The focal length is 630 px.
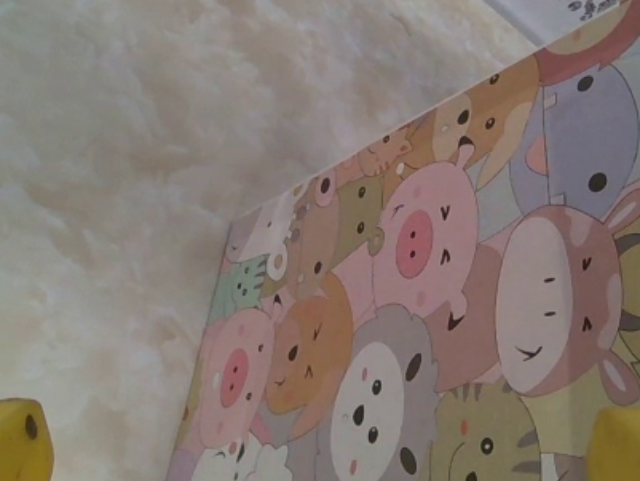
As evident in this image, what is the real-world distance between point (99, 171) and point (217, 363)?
0.120m

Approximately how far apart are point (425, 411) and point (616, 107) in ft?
0.354

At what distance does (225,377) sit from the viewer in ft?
1.031

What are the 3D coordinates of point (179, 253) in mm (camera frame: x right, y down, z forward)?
(-79, 7, 353)

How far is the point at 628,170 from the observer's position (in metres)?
0.168

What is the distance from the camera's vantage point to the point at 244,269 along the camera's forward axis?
0.344 meters

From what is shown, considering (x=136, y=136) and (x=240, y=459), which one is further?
(x=136, y=136)

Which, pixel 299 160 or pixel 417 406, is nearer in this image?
pixel 417 406

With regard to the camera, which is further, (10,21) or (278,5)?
(278,5)

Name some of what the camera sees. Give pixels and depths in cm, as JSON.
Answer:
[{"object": "cartoon-printed bag", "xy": [485, 344], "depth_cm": 18.9}]

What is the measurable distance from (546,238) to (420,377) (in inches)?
2.41

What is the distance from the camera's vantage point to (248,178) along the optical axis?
39.6 cm

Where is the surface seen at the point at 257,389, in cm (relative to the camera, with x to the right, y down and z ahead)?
(-2.8, 6.7, 28.8)

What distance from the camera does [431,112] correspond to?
0.835 feet

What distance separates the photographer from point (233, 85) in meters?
0.408

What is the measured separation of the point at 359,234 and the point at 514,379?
0.108 meters

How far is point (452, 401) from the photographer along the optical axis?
19.3 centimetres

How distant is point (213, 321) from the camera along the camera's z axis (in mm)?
347
